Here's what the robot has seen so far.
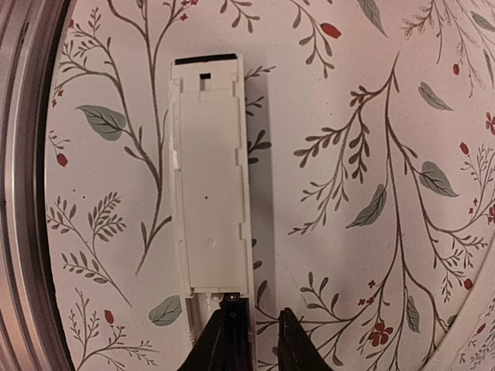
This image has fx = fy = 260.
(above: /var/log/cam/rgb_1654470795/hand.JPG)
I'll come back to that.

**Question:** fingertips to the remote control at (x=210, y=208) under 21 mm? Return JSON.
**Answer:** {"value": false}

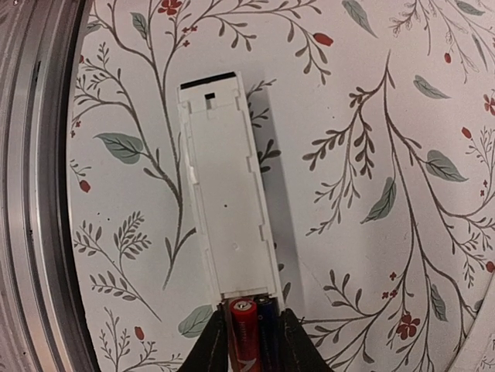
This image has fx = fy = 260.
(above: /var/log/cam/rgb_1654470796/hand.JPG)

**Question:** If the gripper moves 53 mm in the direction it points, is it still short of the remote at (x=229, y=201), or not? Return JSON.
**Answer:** {"value": false}

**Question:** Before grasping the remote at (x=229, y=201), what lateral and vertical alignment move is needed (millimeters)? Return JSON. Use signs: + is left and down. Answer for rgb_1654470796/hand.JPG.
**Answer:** {"left_mm": 9, "down_mm": -39}

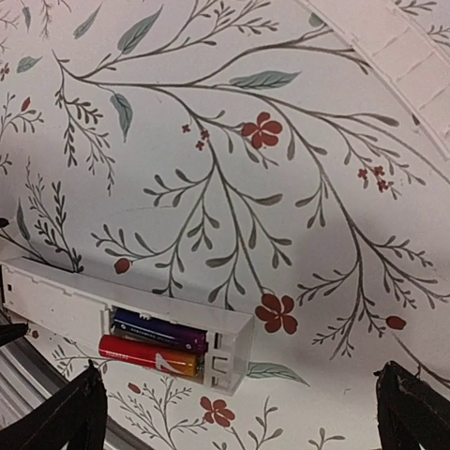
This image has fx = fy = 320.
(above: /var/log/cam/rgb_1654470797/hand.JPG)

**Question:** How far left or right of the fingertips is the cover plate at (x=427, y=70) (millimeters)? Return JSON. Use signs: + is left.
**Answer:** {"left_mm": -72}

